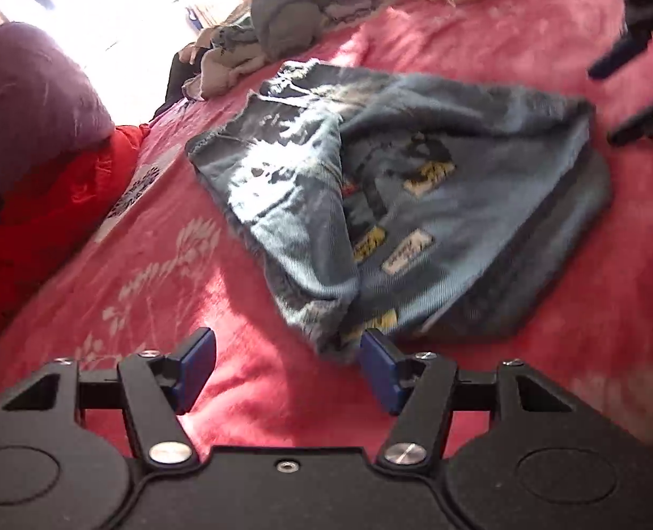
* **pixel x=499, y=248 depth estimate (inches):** 7.1
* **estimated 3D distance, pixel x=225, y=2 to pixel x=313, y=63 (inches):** 133.3
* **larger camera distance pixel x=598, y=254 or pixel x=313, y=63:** pixel x=313, y=63
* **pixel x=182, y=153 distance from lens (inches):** 20.9
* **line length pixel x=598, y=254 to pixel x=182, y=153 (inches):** 20.7
